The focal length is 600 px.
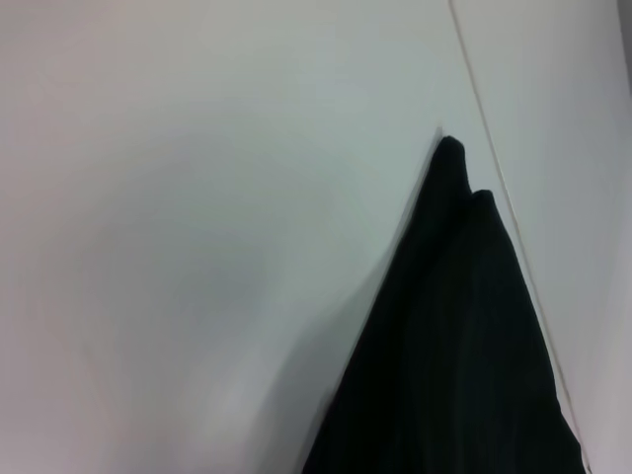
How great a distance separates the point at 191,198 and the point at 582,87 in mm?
521

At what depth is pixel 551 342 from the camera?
1.445ft

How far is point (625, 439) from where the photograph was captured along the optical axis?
0.681 meters

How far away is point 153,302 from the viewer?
14.3cm

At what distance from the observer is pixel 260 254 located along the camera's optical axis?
0.176 meters

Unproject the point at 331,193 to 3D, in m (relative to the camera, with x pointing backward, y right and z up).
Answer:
(-0.210, 0.008, 0.017)

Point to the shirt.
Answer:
(454, 356)

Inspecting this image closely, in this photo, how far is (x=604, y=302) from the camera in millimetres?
613

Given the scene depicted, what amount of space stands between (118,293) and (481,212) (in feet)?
0.649

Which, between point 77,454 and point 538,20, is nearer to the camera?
point 77,454

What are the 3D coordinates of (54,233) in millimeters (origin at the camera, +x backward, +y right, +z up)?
(-123, -52, 1)

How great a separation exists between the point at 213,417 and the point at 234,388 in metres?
0.010

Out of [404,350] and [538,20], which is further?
[538,20]

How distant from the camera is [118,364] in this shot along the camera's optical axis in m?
0.134

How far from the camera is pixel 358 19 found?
0.232 metres

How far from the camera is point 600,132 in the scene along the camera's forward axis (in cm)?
63.5
